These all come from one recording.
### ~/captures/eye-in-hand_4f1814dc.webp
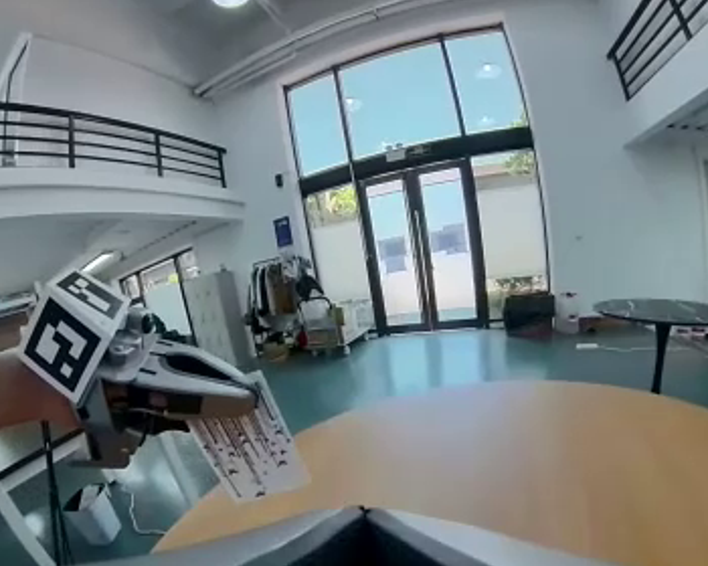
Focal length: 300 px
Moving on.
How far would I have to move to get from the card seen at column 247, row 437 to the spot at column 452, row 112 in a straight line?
around 4.46 meters
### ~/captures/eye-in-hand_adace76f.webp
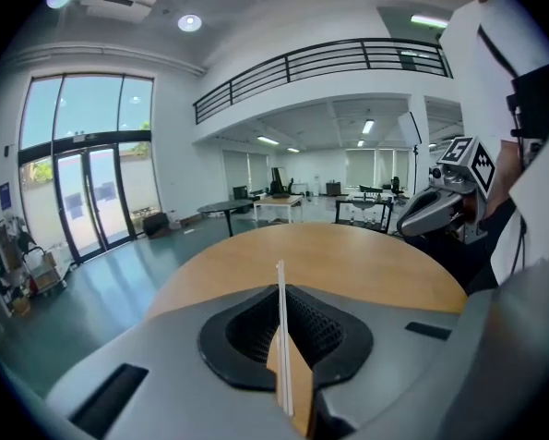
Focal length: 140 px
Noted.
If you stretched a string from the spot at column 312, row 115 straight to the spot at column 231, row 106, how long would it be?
around 1.80 meters
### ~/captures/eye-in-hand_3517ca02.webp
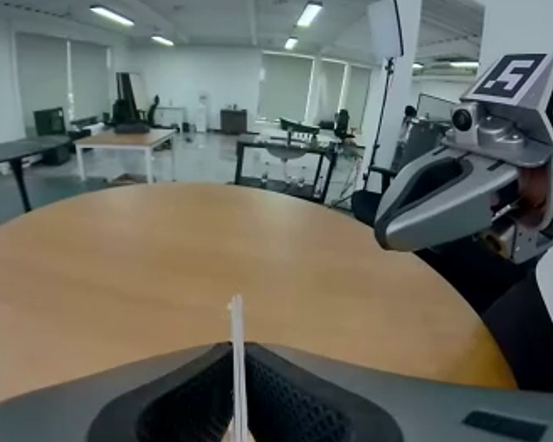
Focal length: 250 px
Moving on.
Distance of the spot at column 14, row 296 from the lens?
around 0.24 meters
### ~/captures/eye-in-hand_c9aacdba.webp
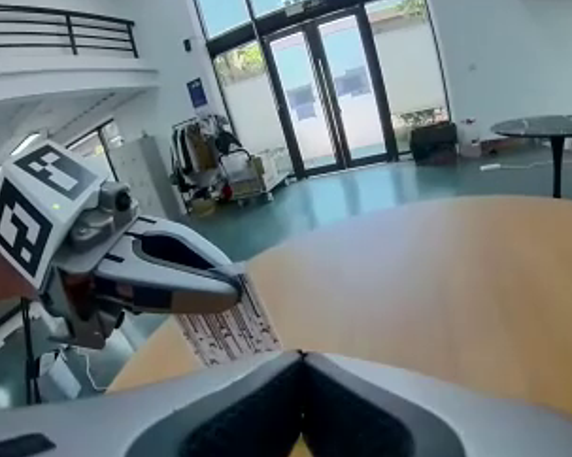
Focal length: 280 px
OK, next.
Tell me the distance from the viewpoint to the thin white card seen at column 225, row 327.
around 0.22 meters
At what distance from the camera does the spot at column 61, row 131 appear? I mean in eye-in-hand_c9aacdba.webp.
around 5.05 meters
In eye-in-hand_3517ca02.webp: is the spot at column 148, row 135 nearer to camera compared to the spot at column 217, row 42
yes
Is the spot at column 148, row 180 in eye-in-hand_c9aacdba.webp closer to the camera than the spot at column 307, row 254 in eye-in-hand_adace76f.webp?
no
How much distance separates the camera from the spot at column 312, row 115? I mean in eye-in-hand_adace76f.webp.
around 2.69 meters
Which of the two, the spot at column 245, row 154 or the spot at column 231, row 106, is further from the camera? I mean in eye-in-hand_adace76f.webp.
the spot at column 245, row 154
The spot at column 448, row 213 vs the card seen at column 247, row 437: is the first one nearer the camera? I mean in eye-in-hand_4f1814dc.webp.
no
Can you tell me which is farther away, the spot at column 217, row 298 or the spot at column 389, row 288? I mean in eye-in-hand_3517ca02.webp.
the spot at column 389, row 288
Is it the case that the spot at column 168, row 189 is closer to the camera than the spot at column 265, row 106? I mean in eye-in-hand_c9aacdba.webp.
no
